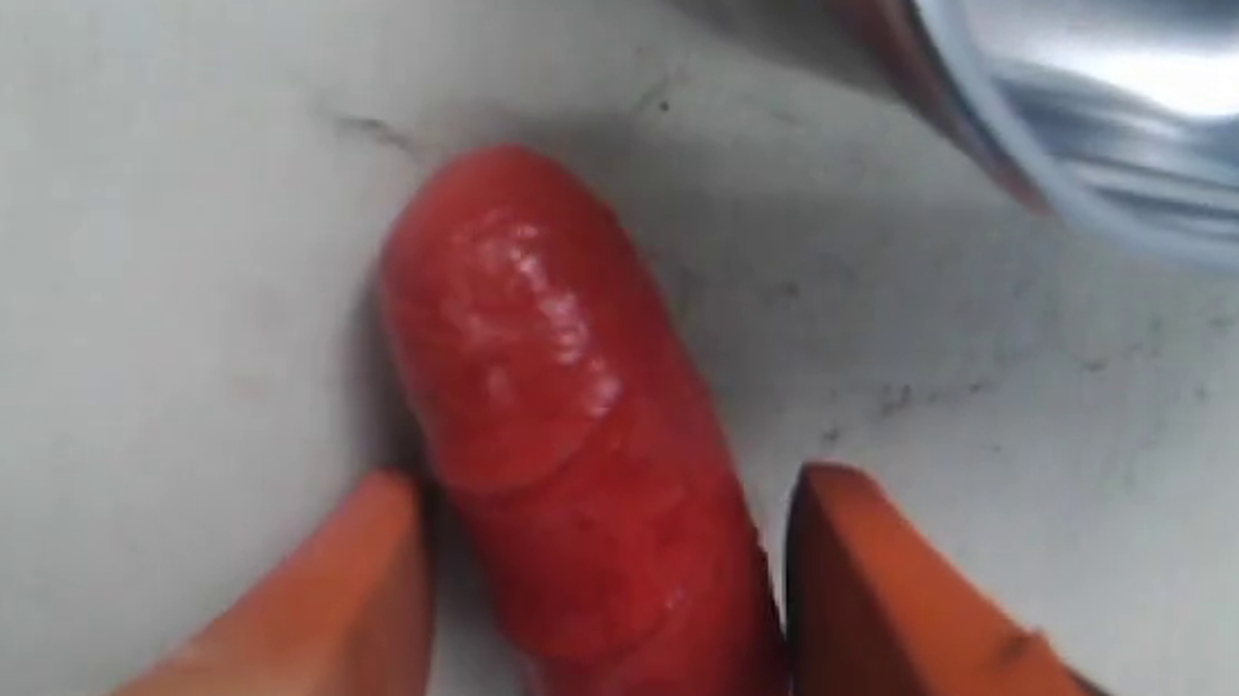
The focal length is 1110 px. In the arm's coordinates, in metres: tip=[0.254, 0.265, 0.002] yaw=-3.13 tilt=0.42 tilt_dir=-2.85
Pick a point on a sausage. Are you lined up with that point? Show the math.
Sausage: pixel (584, 478)
Spot straight below the gripper: (619, 547)
Error right in the image ≈ -0.011 m
Error up in the image ≈ 0.016 m
Image right, in the arm's axes = (cos(yaw), sin(yaw)) = (cos(-3.13), sin(-3.13)) = (-1.000, -0.012)
Image up, in the arm's axes = (-sin(yaw), cos(yaw)) = (0.012, -1.000)
Move = error right · image right + error up · image up = -0.011 · (-1.000, -0.012) + 0.016 · (0.012, -1.000) = (0.011, -0.016) m
New position = tip + move = (0.254, 0.265) + (0.011, -0.016) = (0.265, 0.249) m
Distance to move = √(0.011² + (-0.016)²) = 0.019 m
Lined up (within 0.02 m)? 0.019 < 0.02, so yes
